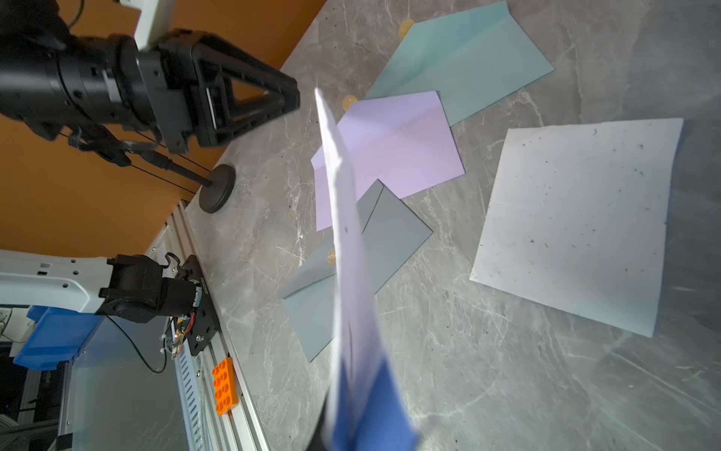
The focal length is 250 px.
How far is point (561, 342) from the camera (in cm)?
20.9
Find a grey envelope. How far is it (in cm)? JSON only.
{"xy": [396, 232], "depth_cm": 32.0}
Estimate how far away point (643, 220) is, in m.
0.208
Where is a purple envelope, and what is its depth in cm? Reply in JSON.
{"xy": [394, 130], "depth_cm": 37.6}
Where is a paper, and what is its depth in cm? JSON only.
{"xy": [574, 233], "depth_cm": 22.8}
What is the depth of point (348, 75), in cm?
48.6
